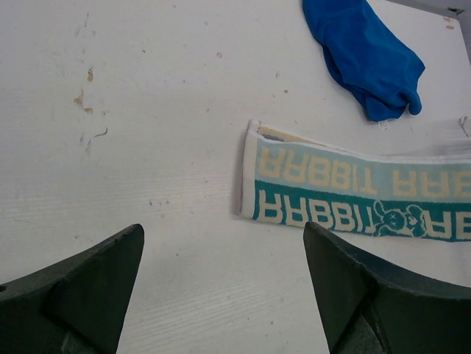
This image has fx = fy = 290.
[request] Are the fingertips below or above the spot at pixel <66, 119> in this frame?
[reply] Below.
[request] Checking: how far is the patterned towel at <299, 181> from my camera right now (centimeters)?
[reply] 40.0 cm.
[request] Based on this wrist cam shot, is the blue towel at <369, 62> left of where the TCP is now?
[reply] No.
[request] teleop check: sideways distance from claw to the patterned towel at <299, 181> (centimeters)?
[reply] 9.2 cm right.
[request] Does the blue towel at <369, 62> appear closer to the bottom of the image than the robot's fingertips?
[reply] No.
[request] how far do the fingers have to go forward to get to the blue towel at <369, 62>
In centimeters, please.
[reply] 35.1 cm.
